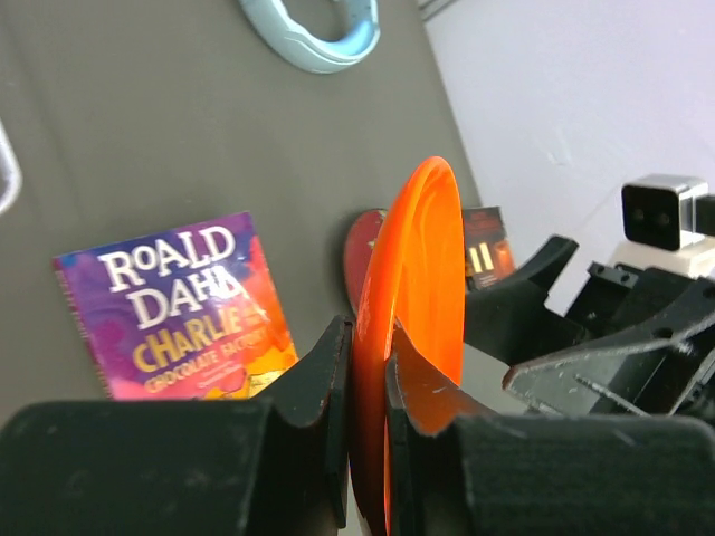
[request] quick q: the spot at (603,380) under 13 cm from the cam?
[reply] nope
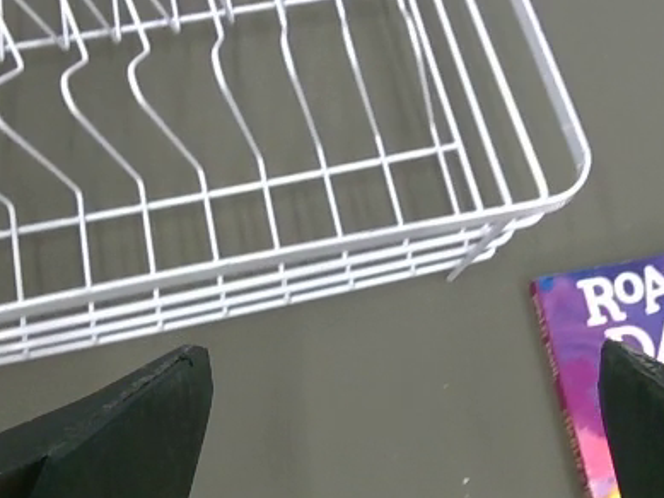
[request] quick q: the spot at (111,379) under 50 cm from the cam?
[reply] yep
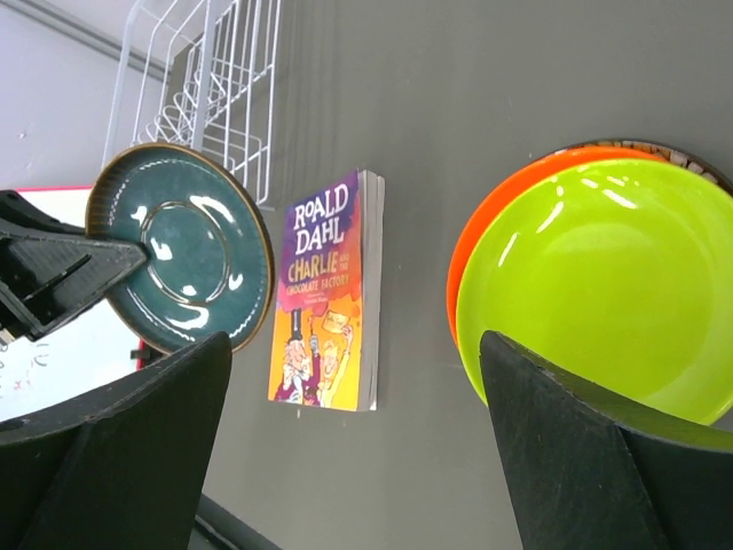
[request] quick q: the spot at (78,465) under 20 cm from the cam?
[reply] yep
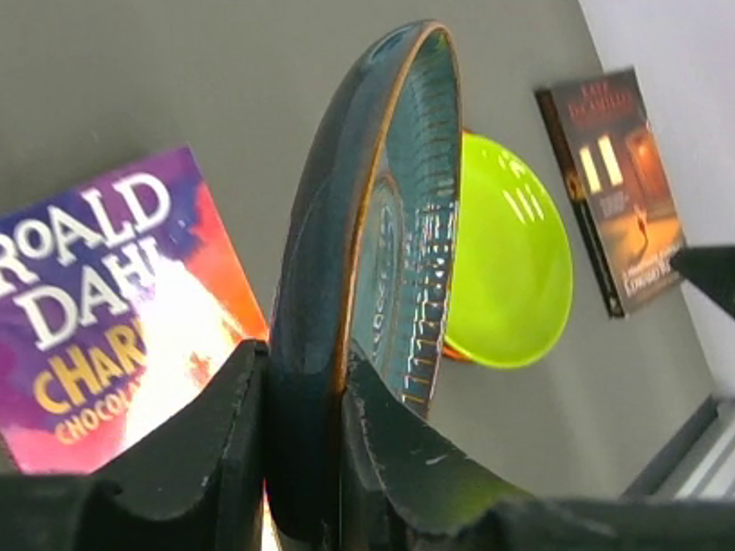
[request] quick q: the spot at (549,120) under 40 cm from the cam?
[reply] nope
